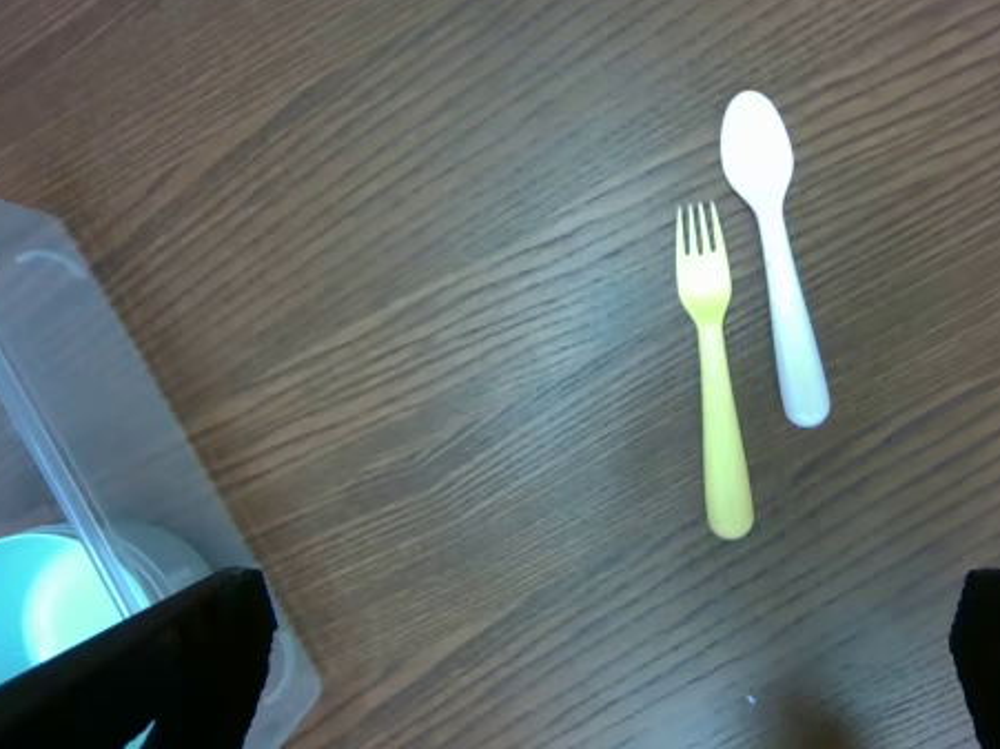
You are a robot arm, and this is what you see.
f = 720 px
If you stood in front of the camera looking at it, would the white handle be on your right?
no

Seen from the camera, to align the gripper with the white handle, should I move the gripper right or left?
right

